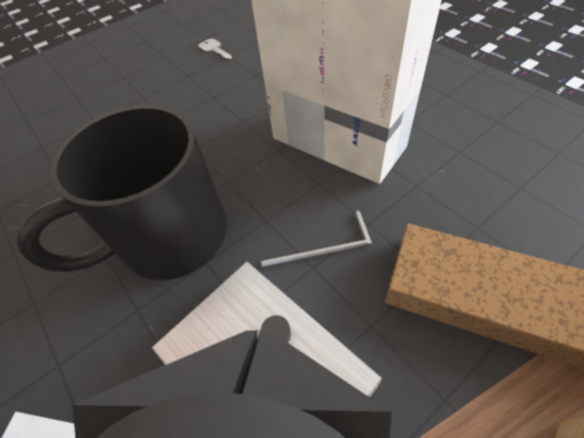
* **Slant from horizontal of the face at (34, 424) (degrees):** 26 deg
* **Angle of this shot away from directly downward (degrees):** 36 deg
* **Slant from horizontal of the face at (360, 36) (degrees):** 90 deg
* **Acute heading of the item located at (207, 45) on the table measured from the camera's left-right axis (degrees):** 48 deg
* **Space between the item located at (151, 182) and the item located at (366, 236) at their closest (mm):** 33 mm
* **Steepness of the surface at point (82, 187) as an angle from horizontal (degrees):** 90 deg
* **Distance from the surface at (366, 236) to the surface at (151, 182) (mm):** 161 mm
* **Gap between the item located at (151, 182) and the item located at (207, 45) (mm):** 183 mm
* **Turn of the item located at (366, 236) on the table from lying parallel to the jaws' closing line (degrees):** 12 deg
